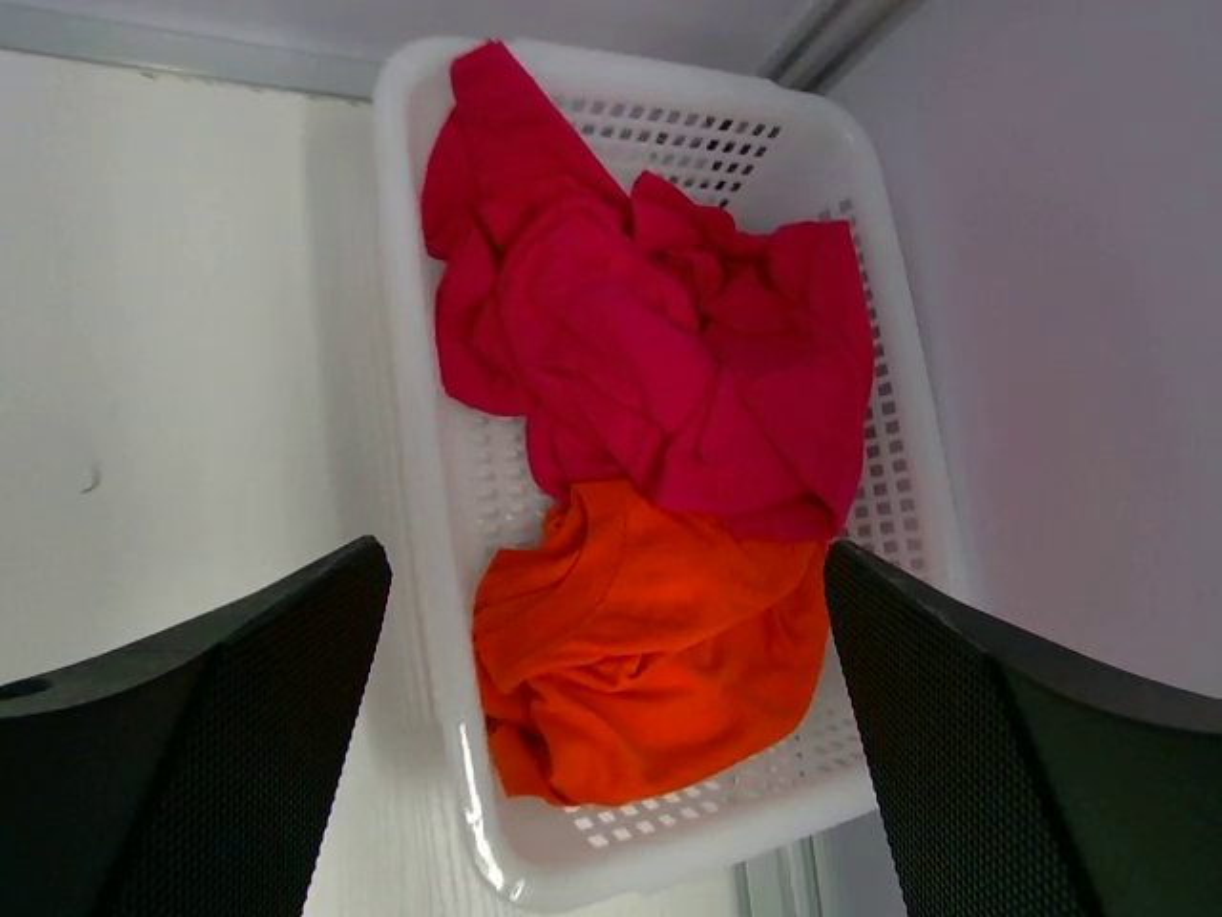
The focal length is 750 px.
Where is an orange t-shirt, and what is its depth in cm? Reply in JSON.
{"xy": [652, 644], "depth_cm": 33.5}
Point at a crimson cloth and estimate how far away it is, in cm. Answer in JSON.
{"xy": [680, 354], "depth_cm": 36.9}
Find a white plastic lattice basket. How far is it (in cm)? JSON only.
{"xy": [753, 148], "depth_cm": 40.0}
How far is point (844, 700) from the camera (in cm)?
39.8
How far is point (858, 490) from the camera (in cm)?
40.8
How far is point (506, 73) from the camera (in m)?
0.309
